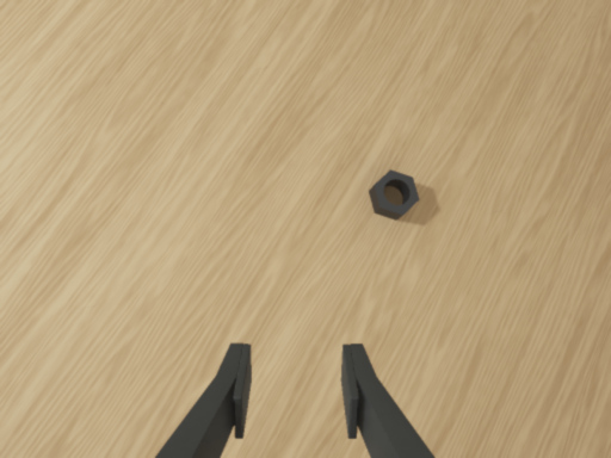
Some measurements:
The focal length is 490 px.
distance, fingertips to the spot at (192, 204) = 23.5 cm
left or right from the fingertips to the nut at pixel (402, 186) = right
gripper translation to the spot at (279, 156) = 1.4 cm to the left, 1.7 cm up, 25.0 cm forward
